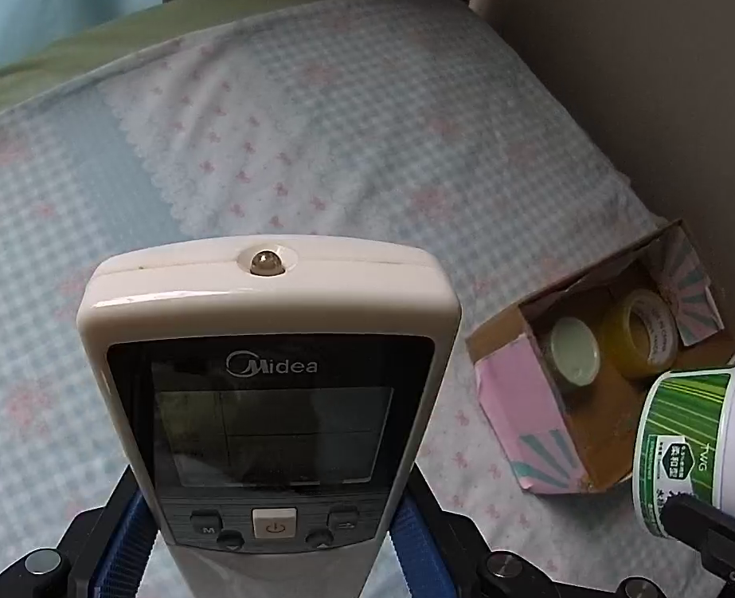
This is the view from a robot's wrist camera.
From the viewpoint of this photo, the spot at (56, 415) is 34 centimeters away.
The distance from the camera to the cream Midea remote control at pixel (267, 416) is 8 centimeters.
Measured in 3D, the distance from the spot at (478, 24) to the cream Midea remote control at pixel (267, 416) is 79 centimeters.
The distance between the lens and the spot at (446, 240) is 51 centimeters.
Of the two, the spot at (178, 21) and the spot at (478, 24), the farther is the spot at (478, 24).
Measured point to point, the spot at (246, 45) and the spot at (446, 240) are 33 centimeters apart.
